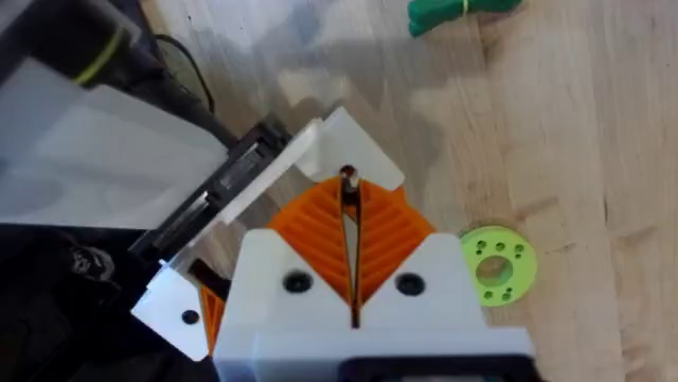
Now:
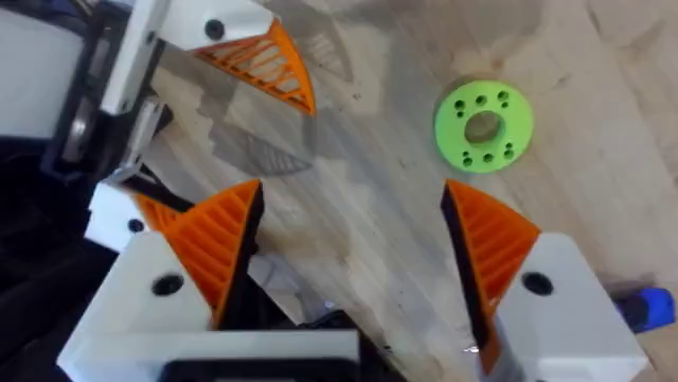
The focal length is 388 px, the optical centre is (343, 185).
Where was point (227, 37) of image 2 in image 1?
[358, 178]
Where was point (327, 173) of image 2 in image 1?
hidden
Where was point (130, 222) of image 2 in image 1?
[185, 313]
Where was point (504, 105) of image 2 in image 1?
[517, 256]
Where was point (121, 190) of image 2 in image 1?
[187, 278]
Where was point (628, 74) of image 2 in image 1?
[616, 259]
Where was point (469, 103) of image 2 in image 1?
[490, 245]
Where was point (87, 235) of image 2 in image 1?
[134, 311]
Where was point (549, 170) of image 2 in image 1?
[531, 316]
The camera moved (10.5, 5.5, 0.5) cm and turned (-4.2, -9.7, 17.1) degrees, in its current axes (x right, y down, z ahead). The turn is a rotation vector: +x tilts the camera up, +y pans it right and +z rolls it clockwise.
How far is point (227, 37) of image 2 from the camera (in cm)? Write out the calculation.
Match in image 1: (358, 178)
Lens distortion: small
With the camera's turn undone = (358, 178) rotated by (4.2, 9.7, -17.1) degrees = (417, 135)
Shift in x = 417 - 227 = 190 px
Pixels from centre = 417 - 343 = 74 px
Depth = (focal length * move right - pixels from centre * move ahead) / shift = (388 * 10.5 - 74 * 0.5) / 190 = (4074 - 37) / 190 = 4037 / 190 = 21.2 cm
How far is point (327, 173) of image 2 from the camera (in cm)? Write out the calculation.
Match in image 1: hidden, so can't triangulate
Depth by eye ≈ 42.6 cm
